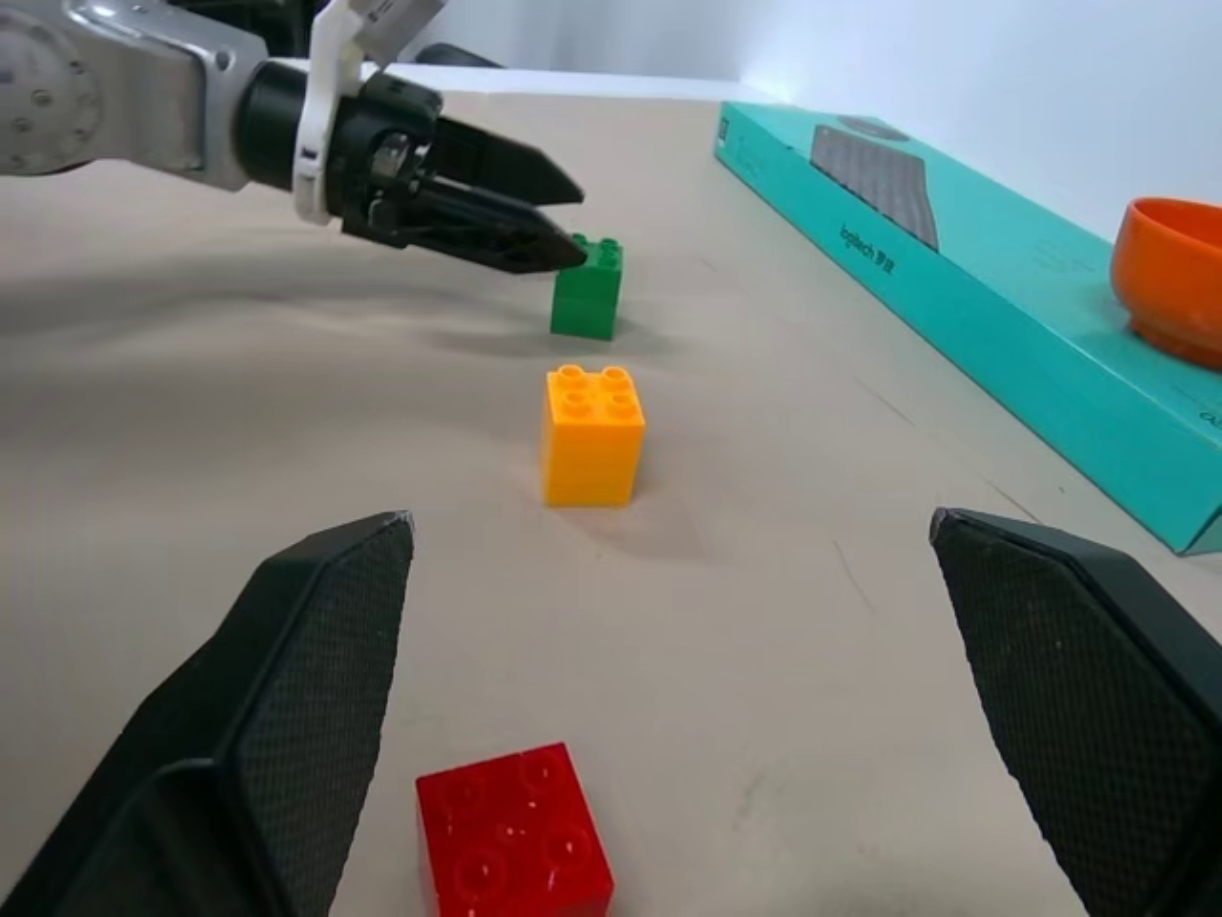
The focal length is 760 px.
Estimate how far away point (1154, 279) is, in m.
0.332
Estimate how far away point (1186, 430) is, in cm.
28.9
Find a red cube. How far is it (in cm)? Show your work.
Position in the image: (512, 839)
Edges: (427, 855), (596, 826)
Apparent size = sqrt((596 - 427)**2 + (855 - 826)**2) = 171 px
Real size ~ 3.0 cm
Depth = focal length * real size / apparent size = 760 * 3.0 / 171 = 13.3 cm
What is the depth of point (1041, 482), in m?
0.314
